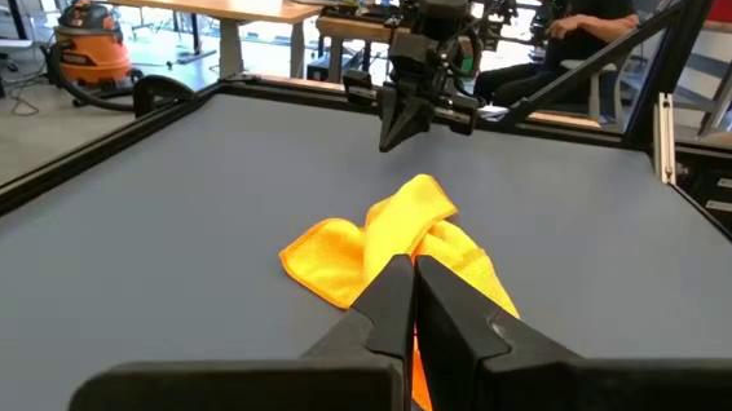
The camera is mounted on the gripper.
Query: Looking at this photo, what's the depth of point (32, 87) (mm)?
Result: 2885 mm
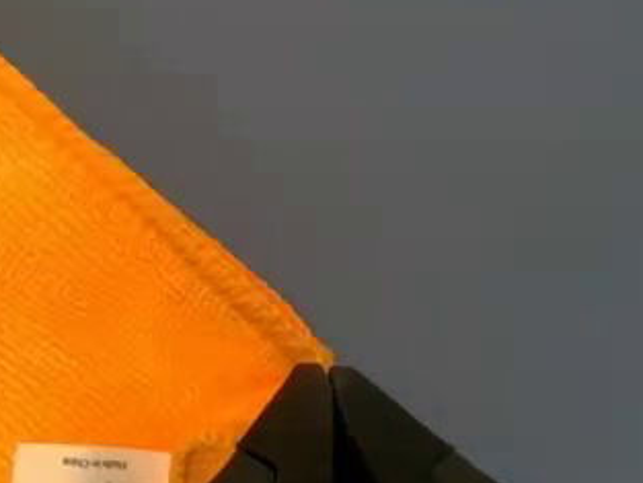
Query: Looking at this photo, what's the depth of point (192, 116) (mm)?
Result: 162 mm
